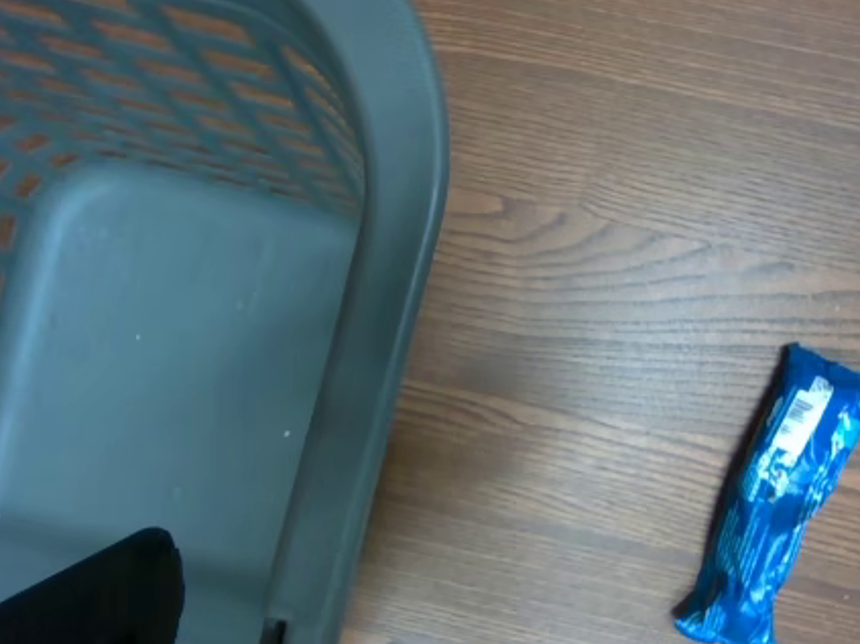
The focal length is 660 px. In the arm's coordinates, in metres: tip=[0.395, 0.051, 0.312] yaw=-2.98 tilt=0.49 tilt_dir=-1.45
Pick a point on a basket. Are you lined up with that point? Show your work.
Basket: pixel (135, 120)
Spot straight below the gripper: (506, 407)
Offset right in the picture ≈ -0.183 m
Offset up in the picture ≈ 0.144 m
Picture right, in the arm's axes = (cos(yaw), sin(yaw)) = (cos(-2.98), sin(-2.98)) = (-0.987, -0.161)
Picture up, in the arm's axes = (-sin(yaw), cos(yaw)) = (0.161, -0.987)
Move = offset right · picture right + offset up · picture up = -0.183 · (-0.987, -0.161) + 0.144 · (0.161, -0.987) = (0.204, -0.113) m
Goal = tip + move = (0.395, 0.051) + (0.204, -0.113) = (0.599, -0.062) m
Distance to move = √(0.204² + (-0.113)²) = 0.233 m
Lined up (within 0.02 m)? 0.233 ≥ 0.02, so no
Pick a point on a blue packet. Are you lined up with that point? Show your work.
Blue packet: pixel (781, 486)
Spot straight below the gripper: (506, 407)
Offset right in the picture ≈ 0.161 m
Offset up in the picture ≈ -0.043 m
Picture right, in the arm's axes = (cos(yaw), sin(yaw)) = (cos(-2.98), sin(-2.98)) = (-0.987, -0.161)
Picture up, in the arm's axes = (-sin(yaw), cos(yaw)) = (0.161, -0.987)
Move = offset right · picture right + offset up · picture up = 0.161 · (-0.987, -0.161) + (-0.043) · (0.161, -0.987) = (-0.166, 0.017) m
Goal = tip + move = (0.395, 0.051) + (-0.166, 0.017) = (0.229, 0.068) m
Distance to move = √((-0.166)² + 0.017²) = 0.167 m
Lined up (within 0.02 m)? 0.167 ≥ 0.02, so no
